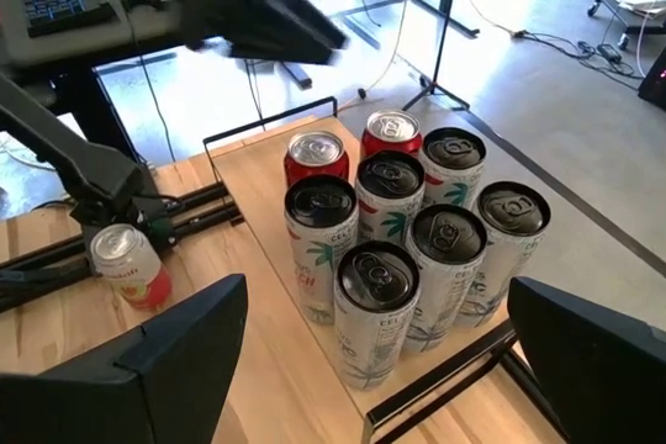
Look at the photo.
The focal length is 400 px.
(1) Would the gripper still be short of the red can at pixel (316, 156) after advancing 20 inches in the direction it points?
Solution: no
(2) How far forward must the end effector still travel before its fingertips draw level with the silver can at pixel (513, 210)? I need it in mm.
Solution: approx. 188 millimeters
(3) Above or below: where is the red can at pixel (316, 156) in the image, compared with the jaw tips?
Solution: above
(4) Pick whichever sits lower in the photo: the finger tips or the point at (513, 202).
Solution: the finger tips
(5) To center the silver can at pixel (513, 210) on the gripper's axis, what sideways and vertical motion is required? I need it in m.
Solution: right: 0.111 meters, then down: 0.041 meters
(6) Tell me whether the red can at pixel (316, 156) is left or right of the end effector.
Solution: left
